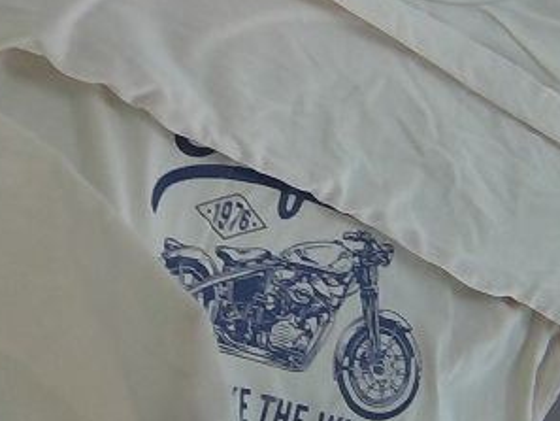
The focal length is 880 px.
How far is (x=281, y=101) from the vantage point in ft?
1.387

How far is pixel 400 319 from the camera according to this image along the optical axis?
477mm

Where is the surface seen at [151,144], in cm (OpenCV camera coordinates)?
(-5.7, -2.9, 39.0)

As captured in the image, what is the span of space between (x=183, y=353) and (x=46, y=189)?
0.060 m

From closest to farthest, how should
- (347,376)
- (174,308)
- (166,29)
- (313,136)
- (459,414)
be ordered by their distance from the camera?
(174,308) → (166,29) → (313,136) → (347,376) → (459,414)

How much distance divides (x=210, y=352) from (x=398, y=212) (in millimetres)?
275

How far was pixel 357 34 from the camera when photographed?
44.3cm

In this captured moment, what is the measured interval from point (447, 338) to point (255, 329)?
0.380ft

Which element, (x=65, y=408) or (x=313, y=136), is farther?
(x=313, y=136)

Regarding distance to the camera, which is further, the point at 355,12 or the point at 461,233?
the point at 461,233

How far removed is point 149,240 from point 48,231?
0.169 metres

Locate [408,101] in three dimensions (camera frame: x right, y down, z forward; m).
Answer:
(0.065, -0.057, 0.462)

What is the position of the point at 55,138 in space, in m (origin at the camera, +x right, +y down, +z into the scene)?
(-0.096, -0.030, 0.367)

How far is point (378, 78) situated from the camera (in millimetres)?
452

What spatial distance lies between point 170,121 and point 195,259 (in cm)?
6.6

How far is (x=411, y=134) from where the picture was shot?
1.527 ft

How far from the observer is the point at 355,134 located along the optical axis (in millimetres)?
448

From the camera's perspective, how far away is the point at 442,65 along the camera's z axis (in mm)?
467

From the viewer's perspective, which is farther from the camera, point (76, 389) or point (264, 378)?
point (264, 378)

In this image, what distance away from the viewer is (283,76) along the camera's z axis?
0.423 m

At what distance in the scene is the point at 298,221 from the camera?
0.440 metres

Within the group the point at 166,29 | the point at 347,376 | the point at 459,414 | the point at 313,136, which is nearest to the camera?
the point at 166,29

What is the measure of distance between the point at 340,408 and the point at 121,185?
16.8 cm
